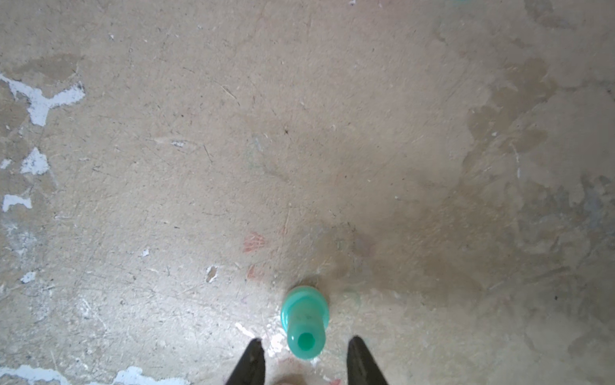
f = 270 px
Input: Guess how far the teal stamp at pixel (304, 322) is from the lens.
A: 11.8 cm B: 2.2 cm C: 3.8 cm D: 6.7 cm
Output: A
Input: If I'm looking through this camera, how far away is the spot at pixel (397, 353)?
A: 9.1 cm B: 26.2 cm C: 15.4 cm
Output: C
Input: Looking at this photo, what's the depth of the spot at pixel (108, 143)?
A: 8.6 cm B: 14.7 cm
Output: B
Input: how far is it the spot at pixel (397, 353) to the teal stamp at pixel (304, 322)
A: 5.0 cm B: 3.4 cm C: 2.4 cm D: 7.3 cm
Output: D
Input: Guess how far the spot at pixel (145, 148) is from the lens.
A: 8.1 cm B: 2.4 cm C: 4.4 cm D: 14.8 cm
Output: D
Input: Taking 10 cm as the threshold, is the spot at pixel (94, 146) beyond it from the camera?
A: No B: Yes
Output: B
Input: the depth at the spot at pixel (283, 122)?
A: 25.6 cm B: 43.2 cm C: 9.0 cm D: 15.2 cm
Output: D
